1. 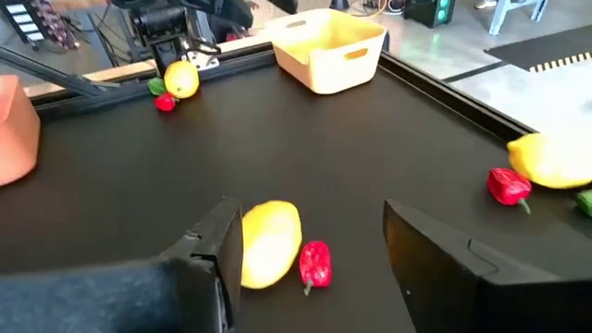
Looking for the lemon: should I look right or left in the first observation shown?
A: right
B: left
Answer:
B
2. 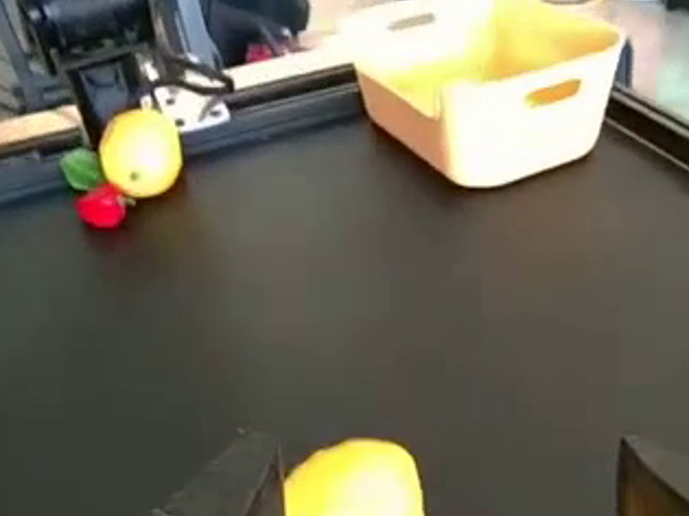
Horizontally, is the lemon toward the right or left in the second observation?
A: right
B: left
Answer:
B
